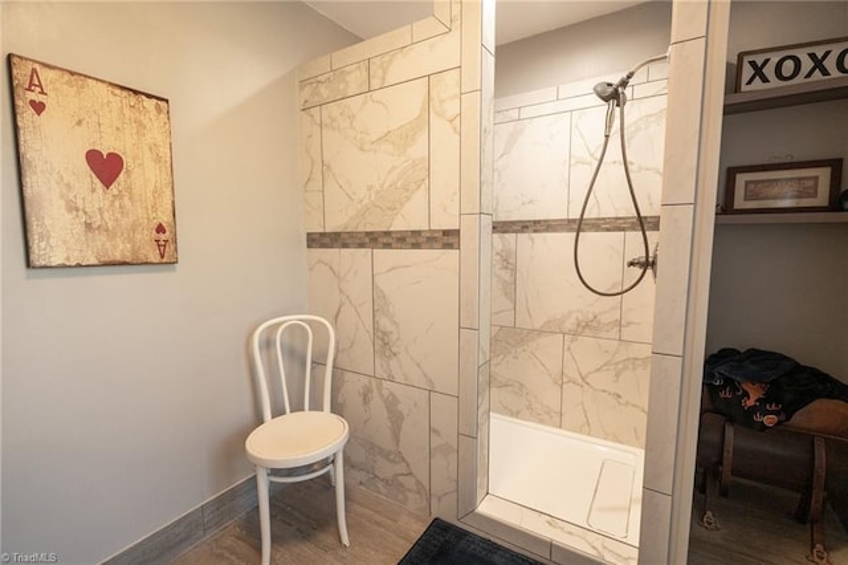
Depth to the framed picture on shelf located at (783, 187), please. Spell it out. one hundred eighty-eight centimetres
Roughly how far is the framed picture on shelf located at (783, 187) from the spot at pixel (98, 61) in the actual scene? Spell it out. two hundred sixty-four centimetres
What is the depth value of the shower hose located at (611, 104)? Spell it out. one hundred ninety centimetres
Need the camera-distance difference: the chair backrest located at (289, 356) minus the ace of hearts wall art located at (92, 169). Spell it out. sixty-six centimetres
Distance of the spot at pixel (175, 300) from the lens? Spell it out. one hundred sixty-seven centimetres
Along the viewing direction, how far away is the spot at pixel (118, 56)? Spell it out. one hundred forty-nine centimetres
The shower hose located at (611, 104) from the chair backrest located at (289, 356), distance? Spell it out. one hundred eighty-two centimetres
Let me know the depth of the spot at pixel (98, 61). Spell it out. one hundred forty-five centimetres
